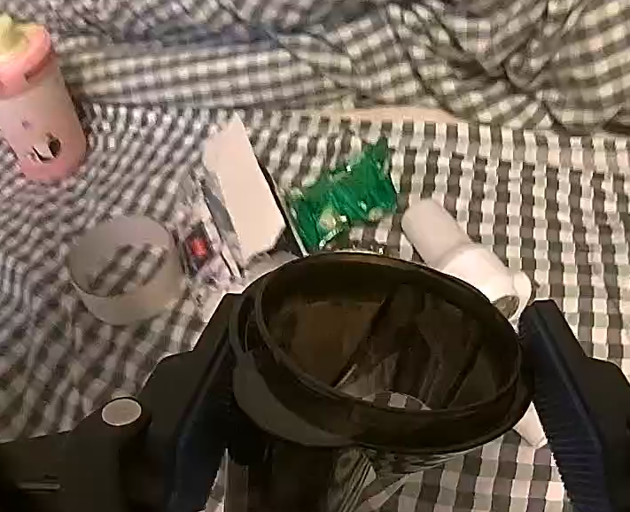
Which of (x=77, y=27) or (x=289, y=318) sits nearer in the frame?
(x=289, y=318)

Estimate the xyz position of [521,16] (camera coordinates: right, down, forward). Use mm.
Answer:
(147, -170, 346)

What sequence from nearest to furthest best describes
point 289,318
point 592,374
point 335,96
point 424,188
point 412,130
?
point 592,374
point 289,318
point 424,188
point 412,130
point 335,96

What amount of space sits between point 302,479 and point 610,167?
36.9 centimetres

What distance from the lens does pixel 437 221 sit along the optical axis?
1.114 feet

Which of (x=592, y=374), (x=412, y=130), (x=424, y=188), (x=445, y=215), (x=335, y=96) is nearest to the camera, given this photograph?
(x=592, y=374)

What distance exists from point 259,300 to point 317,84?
39.1cm

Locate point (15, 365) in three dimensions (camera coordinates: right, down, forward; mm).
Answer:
(-213, 85, 344)

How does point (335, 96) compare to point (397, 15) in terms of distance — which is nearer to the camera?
point (397, 15)

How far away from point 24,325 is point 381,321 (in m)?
0.33

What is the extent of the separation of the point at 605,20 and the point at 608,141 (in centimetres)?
9.9

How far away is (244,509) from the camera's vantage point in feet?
0.37

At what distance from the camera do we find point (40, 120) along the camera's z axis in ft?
1.45

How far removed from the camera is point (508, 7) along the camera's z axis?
357 mm

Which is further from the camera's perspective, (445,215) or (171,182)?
(171,182)

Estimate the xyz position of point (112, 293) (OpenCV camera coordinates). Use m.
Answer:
(-0.146, 0.031, 0.379)

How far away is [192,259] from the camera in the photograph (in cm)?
37.1

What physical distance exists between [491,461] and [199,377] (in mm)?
223

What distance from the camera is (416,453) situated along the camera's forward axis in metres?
0.09

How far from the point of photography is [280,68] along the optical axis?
46.1 centimetres

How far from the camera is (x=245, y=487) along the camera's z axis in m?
0.11

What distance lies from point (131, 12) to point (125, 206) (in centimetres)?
17.7

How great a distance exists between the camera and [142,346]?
34.5cm
